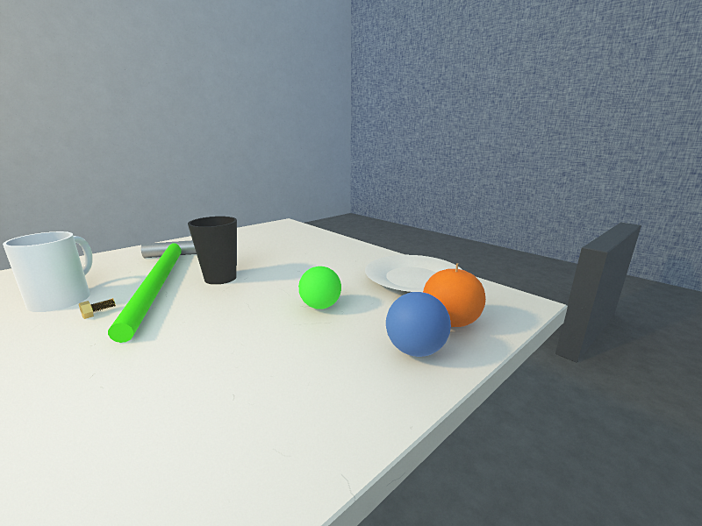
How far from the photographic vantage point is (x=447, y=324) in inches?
13.40

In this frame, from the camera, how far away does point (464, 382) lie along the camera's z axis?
327 millimetres

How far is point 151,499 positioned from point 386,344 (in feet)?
0.796

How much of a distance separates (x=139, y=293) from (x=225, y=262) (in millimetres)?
121

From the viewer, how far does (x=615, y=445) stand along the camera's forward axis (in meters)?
1.153

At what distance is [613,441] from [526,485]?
0.400 m

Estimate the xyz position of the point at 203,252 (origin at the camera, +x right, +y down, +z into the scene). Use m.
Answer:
(-0.219, -0.015, 0.513)

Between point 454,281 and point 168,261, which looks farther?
point 168,261

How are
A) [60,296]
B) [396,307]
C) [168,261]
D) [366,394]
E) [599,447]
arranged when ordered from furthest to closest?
[599,447], [168,261], [60,296], [396,307], [366,394]

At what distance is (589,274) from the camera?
1.447 metres

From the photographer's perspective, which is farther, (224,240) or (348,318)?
(224,240)

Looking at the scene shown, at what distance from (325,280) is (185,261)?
335 millimetres

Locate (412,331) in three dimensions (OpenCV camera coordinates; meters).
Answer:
(0.059, 0.066, 0.331)

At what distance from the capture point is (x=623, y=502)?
3.199 ft

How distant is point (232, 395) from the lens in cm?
31.0

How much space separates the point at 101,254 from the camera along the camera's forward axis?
0.667m

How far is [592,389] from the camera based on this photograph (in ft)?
4.612
